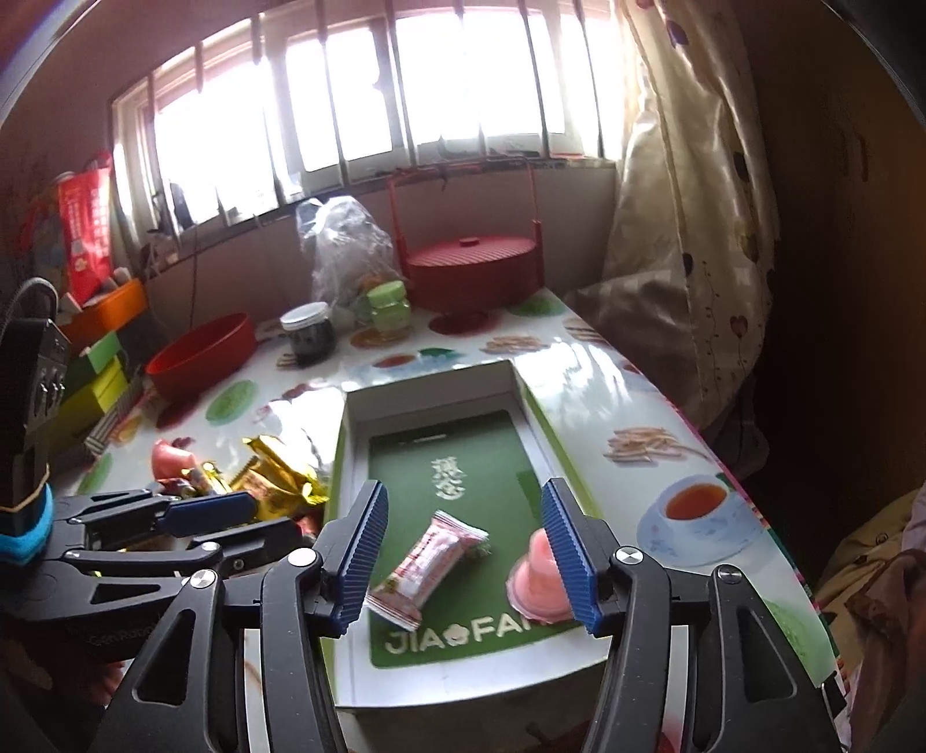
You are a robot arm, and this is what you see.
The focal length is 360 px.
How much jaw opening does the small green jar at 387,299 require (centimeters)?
It measures about 5.1 centimeters.
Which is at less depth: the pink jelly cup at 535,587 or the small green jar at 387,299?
The pink jelly cup is nearer.
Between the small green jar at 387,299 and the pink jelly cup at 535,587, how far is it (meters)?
My estimate is 0.392 meters.
